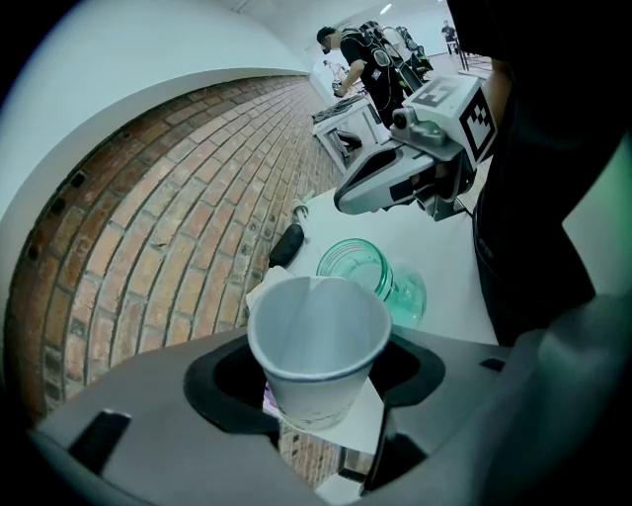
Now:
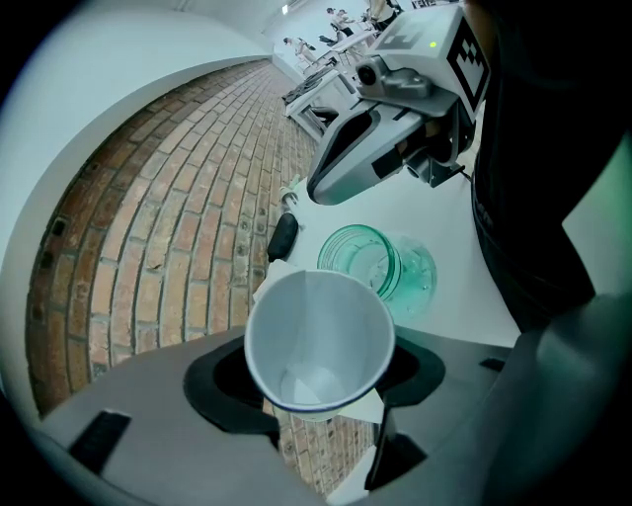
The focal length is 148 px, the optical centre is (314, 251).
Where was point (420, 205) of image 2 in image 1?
[422, 237]
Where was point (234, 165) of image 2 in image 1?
[255, 169]
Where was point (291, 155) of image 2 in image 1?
[310, 172]
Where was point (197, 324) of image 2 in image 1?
[186, 310]
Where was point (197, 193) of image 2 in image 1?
[216, 186]
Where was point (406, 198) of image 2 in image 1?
[410, 229]
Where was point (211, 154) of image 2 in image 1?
[237, 154]
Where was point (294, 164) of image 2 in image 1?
[311, 181]
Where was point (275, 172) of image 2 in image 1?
[291, 184]
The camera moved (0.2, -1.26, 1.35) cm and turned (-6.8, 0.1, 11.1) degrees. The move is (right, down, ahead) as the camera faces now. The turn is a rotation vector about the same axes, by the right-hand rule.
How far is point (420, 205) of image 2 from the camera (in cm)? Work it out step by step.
Same point in image 1: (422, 237)
Lens distortion: too large to triangulate
Depth by eye ≈ 29.8 cm
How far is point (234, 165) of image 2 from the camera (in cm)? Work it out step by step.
Same point in image 1: (255, 169)
Lens distortion: too large to triangulate
Depth by eye ≈ 52.7 cm
